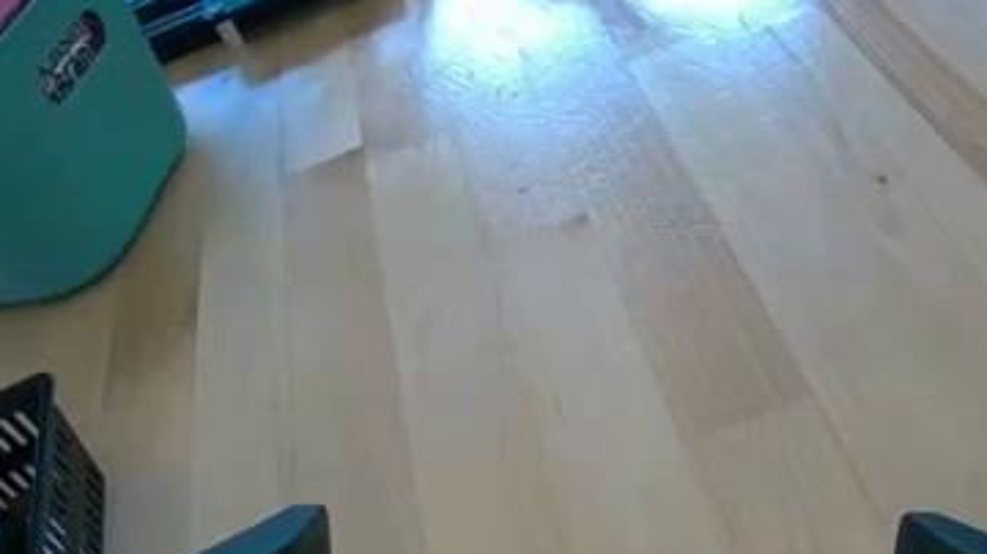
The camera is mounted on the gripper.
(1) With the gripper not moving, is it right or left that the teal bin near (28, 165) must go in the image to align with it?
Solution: right
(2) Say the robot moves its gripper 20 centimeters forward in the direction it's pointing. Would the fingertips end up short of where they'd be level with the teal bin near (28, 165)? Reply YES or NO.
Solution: YES
